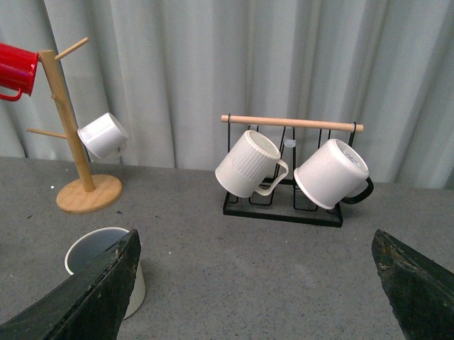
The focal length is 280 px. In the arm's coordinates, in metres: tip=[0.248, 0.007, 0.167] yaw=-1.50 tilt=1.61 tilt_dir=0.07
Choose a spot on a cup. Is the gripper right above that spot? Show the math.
Cup: pixel (252, 159)
Going straight down, the gripper lands: below the image
Error right in the image ≈ 0.028 m
Error up in the image ≈ 0.346 m
Image right, in the arm's axes = (cos(yaw), sin(yaw)) = (cos(-1.50), sin(-1.50)) = (0.071, -0.997)
Image up, in the arm's axes = (-sin(yaw), cos(yaw)) = (0.997, 0.071)
Move = error right * image right + error up * image up = 0.028 * (0.071, -0.997) + 0.346 * (0.997, 0.071) = (0.347, -0.003) m
New position = tip + move = (0.248, 0.007) + (0.347, -0.003) = (0.595, 0.004) m
Distance to move = sqrt(0.347^2 + (-0.003)^2) = 0.347 m
Lined up (within 0.02 m)? 0.347 >= 0.02, so no
